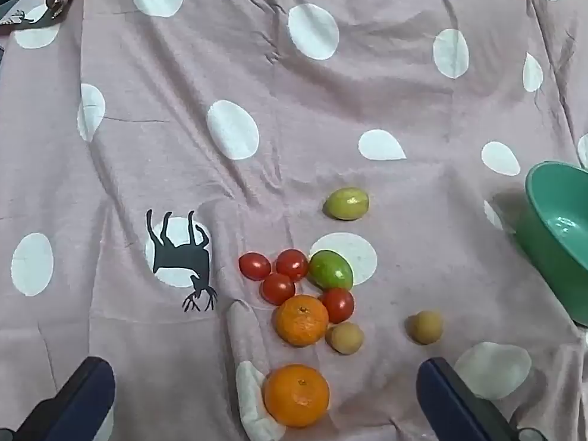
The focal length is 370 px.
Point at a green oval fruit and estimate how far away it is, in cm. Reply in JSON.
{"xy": [329, 269], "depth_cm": 32.0}
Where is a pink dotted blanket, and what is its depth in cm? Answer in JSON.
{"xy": [187, 91], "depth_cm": 36.8}
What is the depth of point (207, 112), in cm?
37.3
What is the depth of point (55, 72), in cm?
35.5
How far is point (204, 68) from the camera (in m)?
0.371
